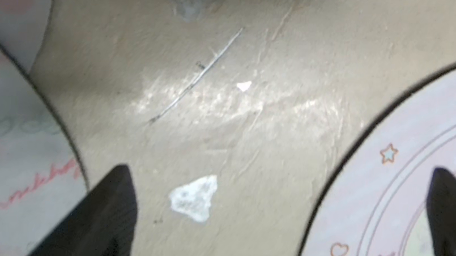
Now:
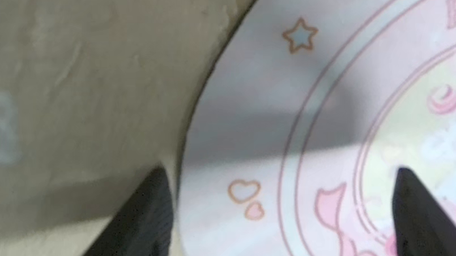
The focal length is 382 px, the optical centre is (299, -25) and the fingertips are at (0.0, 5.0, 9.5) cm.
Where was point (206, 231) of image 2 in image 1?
out of view
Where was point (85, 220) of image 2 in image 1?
out of view
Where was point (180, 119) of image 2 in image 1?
[308, 200]
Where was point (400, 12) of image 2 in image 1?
[441, 144]
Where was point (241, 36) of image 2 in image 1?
[360, 151]
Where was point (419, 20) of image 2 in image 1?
[450, 149]
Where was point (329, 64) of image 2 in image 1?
[399, 172]
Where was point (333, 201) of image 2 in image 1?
out of view
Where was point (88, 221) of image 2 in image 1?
out of view
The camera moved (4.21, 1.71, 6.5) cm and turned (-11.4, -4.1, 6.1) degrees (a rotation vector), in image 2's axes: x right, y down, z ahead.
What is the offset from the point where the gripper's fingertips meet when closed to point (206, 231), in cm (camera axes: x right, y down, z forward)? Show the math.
Same point in image 1: out of view, so can't triangulate
Depth ≈ 9.6 cm
Right of the camera ≈ -2.3 cm
Down from the camera ≈ 6.1 cm
From the fingertips = (right, down, depth) - fingertips = (-2.3, 6.1, 9.6) - (0.0, 5.0, 9.5) = (-2.3, 1.1, 0.1) cm
Would closing now pinch that exact spot? maybe
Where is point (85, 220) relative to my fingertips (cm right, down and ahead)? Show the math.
Same point in image 1: out of view, so can't triangulate
Depth ≈ 8.6 cm
Right of the camera ≈ -4.8 cm
Down from the camera ≈ 5.2 cm
From the fingertips = (right, down, depth) - fingertips = (-4.8, 5.2, 8.6) - (0.0, 5.0, 9.5) = (-4.8, 0.2, -0.9) cm
Would closing now pinch that exact spot? maybe
